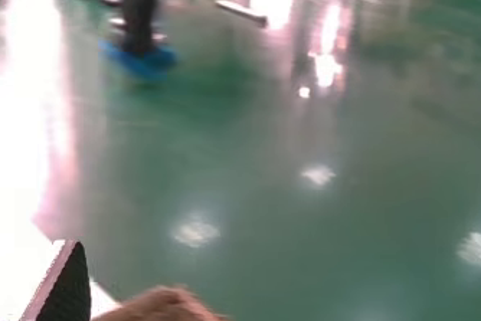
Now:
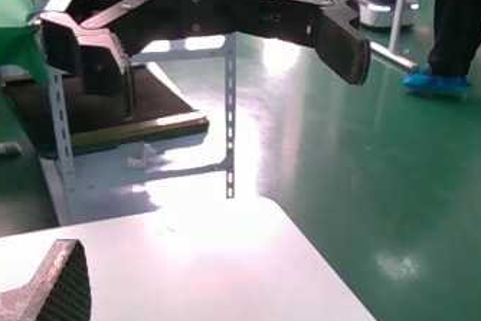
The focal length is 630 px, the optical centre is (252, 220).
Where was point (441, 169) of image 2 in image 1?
[196, 134]
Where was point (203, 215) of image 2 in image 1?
out of view
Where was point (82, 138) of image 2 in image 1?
out of view
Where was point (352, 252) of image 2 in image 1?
[116, 228]
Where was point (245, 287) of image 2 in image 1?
out of view
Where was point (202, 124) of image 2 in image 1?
out of view
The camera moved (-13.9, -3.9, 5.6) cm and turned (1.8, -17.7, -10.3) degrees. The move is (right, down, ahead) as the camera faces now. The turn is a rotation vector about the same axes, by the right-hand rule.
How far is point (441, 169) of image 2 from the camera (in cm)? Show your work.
Same point in image 1: (196, 134)
Lens distortion: small
Without the rotation = (196, 134) rotated by (-1.8, 17.7, 10.3) degrees = (407, 161)
Shift in x = 407 − 441 = -34 px
Pixels from centre = 407 − 252 = 155 px
Depth = (focal length × move right − pixels from centre × move ahead) / shift = (630 × (-13.9) − 155 × 5.6) / (-34) = (-8757 − 868) / (-34) = -9625 / (-34) = 283.1 cm
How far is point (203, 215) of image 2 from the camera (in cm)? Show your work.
Same point in image 1: out of view, so can't triangulate
Depth ≈ 112.2 cm
